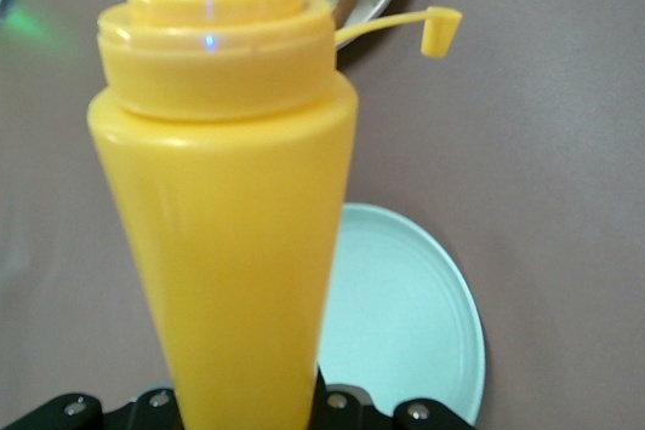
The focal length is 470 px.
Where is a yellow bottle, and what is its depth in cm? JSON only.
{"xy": [226, 230], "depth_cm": 8.7}
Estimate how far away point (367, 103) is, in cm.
38.8
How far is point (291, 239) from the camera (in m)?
0.092
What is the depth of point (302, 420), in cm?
11.3
